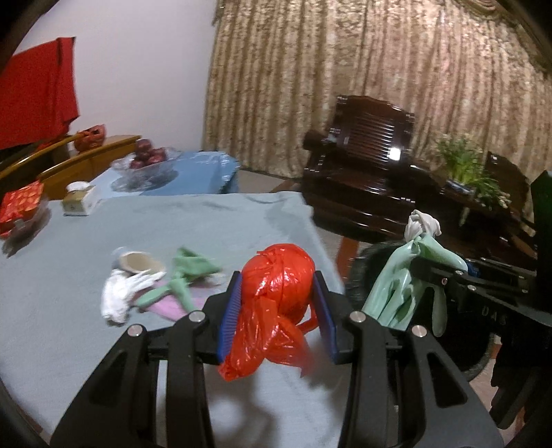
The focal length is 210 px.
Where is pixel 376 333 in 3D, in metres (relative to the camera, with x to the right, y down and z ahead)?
(0.036, 0.039, 0.065)

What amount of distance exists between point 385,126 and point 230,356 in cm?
195.0

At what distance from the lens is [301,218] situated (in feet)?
1.484

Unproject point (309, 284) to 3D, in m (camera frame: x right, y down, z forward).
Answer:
(0.019, 0.034, 0.120)

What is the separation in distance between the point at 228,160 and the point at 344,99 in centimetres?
124.6

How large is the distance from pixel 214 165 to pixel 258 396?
0.835 metres

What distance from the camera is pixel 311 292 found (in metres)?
0.120

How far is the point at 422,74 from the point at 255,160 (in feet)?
6.776

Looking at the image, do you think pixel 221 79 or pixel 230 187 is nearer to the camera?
pixel 230 187

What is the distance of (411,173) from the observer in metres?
1.052

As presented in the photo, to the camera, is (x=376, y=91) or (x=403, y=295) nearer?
(x=403, y=295)

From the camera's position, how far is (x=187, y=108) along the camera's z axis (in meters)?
1.981

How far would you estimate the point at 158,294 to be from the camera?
255 mm

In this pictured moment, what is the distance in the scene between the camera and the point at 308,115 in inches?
75.97

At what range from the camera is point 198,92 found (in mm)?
2015

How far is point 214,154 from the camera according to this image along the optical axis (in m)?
0.978

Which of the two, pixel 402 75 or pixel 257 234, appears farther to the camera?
pixel 402 75
